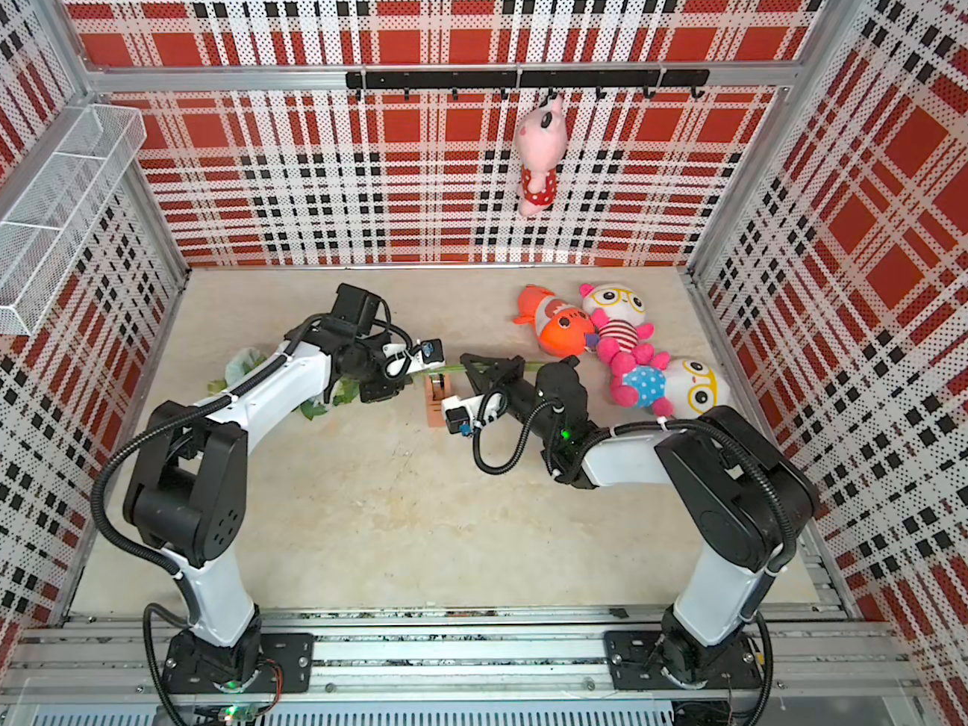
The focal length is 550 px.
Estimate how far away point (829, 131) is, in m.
0.887
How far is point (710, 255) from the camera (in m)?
1.202
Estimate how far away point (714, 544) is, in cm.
51.6
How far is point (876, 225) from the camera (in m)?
0.794
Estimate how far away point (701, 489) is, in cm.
49.8
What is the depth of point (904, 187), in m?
0.748
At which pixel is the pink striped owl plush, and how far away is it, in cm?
(618, 312), 106.3 cm
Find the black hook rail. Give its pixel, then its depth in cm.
(359, 80), 89.6 cm
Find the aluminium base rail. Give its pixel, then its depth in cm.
(869, 663), 76.5 cm
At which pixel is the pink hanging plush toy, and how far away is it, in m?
(540, 134), 0.919 m
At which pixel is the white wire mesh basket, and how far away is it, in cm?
(94, 157), 79.6 cm
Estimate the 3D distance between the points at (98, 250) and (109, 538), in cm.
67.7
